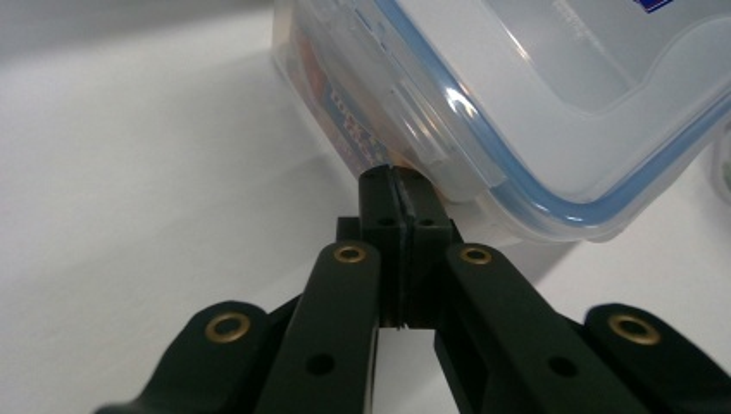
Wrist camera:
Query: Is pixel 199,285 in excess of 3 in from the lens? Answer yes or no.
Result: Yes
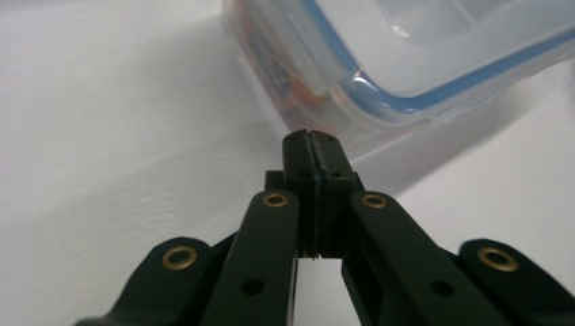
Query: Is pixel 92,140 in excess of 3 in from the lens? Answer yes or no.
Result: Yes
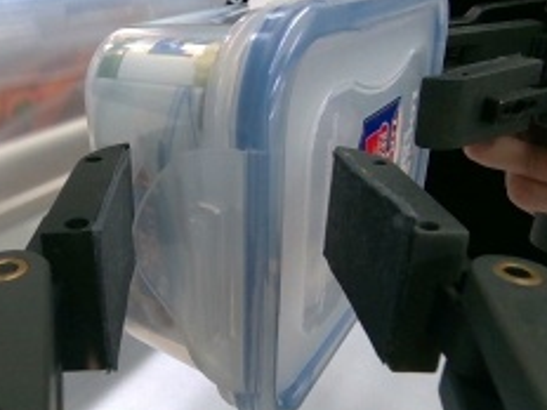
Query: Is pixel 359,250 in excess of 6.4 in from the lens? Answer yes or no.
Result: No
